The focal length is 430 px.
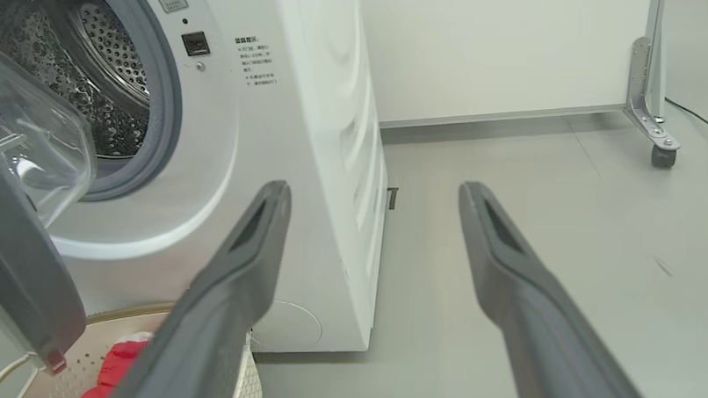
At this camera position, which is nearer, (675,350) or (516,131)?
(675,350)

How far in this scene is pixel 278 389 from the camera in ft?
1.961

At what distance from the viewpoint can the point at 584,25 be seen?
85.6 centimetres

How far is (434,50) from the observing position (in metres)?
0.911

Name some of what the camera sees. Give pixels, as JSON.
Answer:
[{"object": "clear bowl", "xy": [16, 139]}, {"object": "grey rubber ring", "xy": [162, 70]}, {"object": "steel drum", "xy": [96, 68]}]

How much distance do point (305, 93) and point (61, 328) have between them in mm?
247

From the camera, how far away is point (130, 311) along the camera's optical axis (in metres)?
0.575

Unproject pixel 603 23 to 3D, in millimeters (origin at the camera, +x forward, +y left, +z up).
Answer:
(852, -511, 360)

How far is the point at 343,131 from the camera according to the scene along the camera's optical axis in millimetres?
514

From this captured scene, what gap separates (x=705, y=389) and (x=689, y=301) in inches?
5.25

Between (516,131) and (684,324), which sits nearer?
(684,324)

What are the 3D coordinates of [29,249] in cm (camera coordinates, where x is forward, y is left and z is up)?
(24.0, 18.0, -2.8)

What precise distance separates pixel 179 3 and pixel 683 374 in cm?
67.2

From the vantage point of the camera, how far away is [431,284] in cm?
70.1

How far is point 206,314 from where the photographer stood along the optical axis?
0.073m

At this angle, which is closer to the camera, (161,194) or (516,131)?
(161,194)

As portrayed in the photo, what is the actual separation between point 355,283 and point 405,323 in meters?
0.153

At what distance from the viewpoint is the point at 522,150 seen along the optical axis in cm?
98.2
